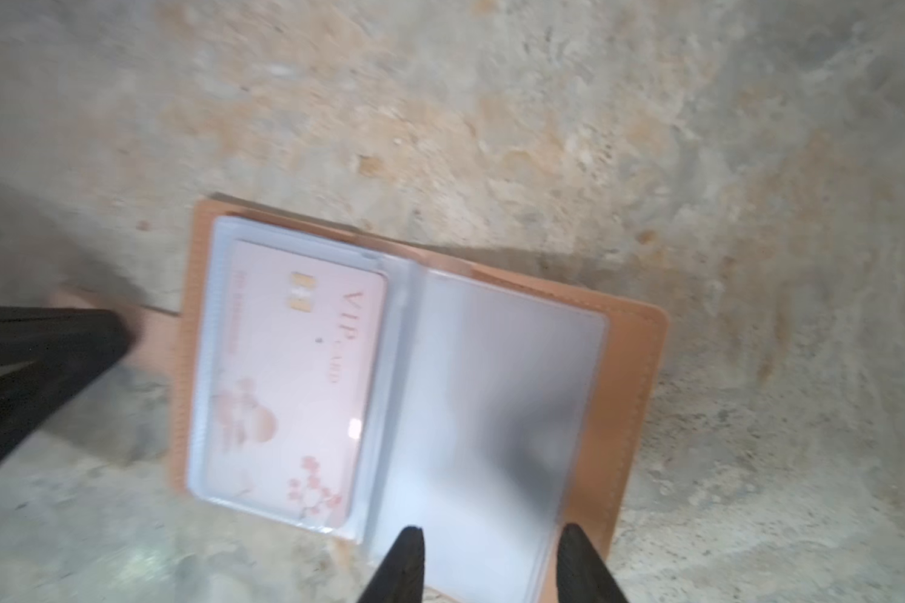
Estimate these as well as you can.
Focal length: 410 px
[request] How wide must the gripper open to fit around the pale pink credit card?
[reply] ~5.8 centimeters
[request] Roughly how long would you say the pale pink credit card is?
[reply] ~9.0 centimeters
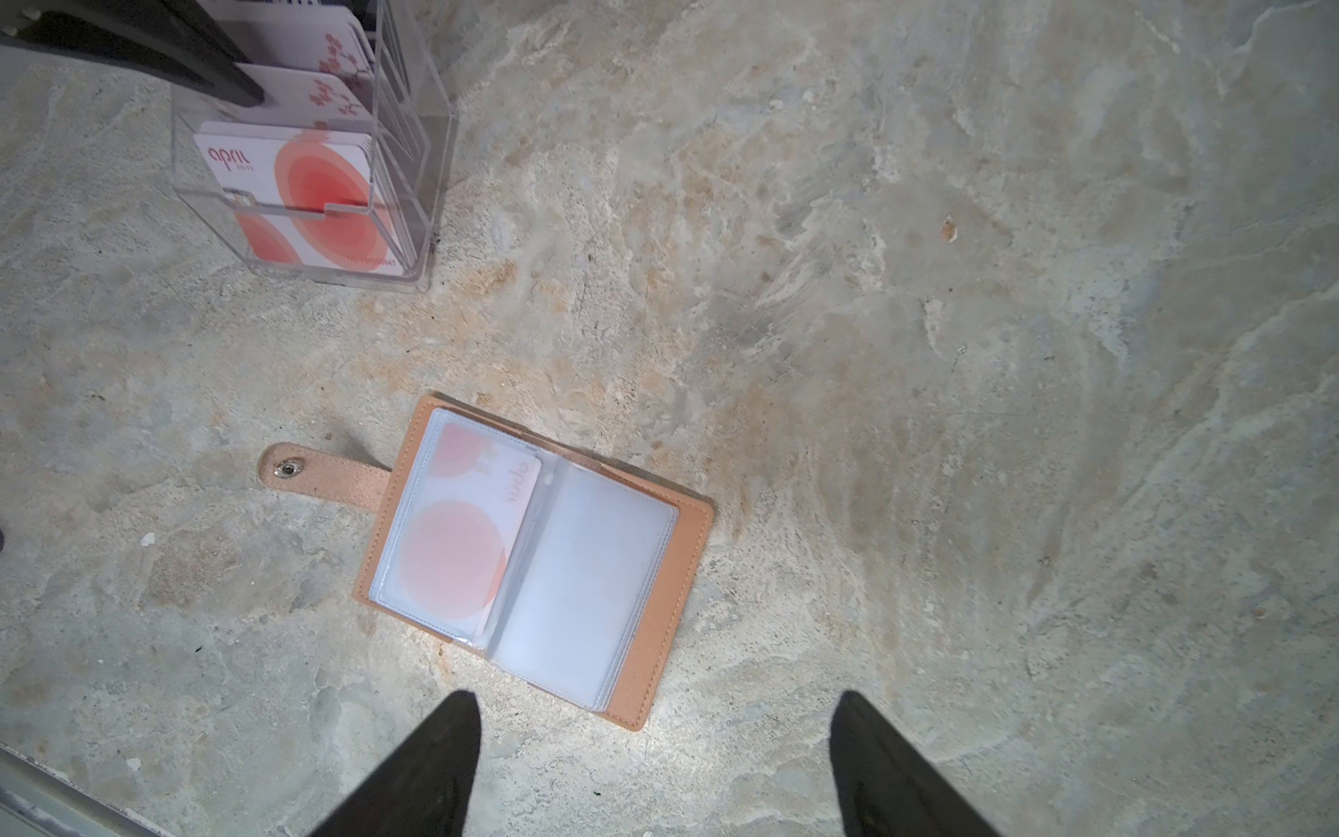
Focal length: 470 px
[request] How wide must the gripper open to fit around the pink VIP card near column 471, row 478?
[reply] ~6.4 centimeters
